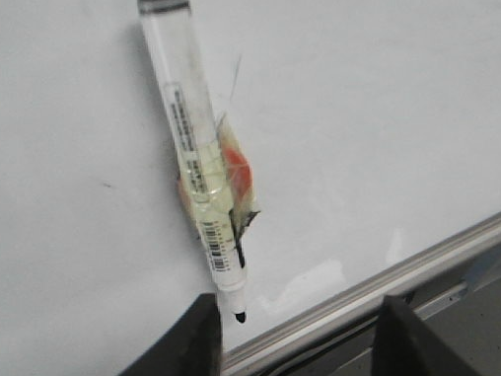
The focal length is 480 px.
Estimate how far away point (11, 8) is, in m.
0.151
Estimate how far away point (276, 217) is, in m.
0.222
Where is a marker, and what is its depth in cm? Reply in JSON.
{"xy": [164, 1], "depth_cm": 14.8}
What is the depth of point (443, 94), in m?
0.232
